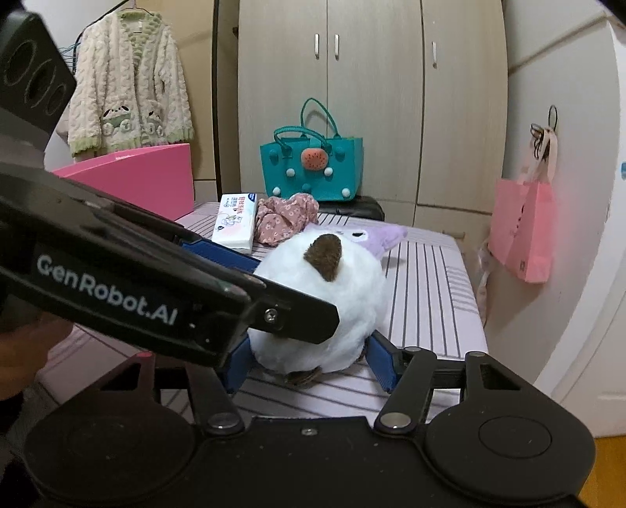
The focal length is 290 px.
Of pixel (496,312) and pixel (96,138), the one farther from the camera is pixel (496,312).
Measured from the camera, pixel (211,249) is 14.6 cm away.
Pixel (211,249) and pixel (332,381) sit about 9.6 cm from each other.
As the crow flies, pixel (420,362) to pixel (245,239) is 22.1 cm.
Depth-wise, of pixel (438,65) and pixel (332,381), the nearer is pixel (332,381).
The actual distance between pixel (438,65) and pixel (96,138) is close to 118.9 cm.
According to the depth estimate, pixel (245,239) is 27.9 cm from the camera.
